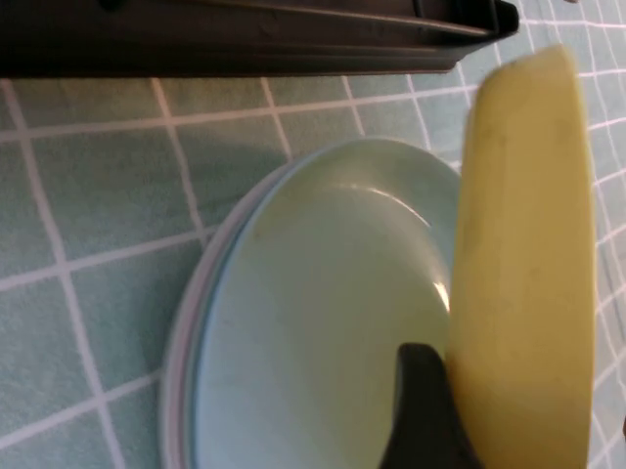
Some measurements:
Guess how far pixel (74, 89) is from the lens. Give it in inches.
7.3 in

What is the distance between the camera and the light blue plate at (323, 313) in inches?
9.2 in

am i right that pixel (257, 103) is further from camera than pixel (1, 364)
Write 1 for yes and 0 for no.
1

Quick one: depth of pixel (29, 214) in inches?
6.6 in

Pixel (332, 159) — depth in inches?
9.0 in

how about pixel (108, 379), is it farther than 15 in from the camera
Write 1 for yes and 0 for no.
0

Looking at this photo, what's the depth of pixel (111, 272) in inches?
7.2 in

